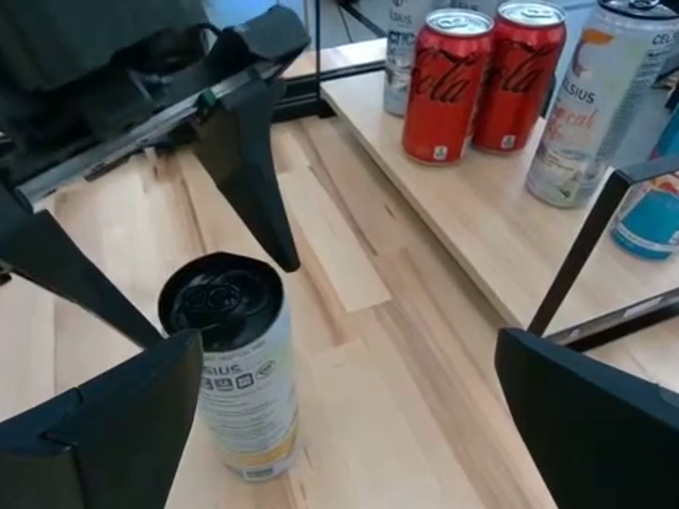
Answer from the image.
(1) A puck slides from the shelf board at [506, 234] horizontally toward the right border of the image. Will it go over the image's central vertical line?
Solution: No.
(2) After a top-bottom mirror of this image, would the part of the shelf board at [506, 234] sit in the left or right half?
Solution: Right.
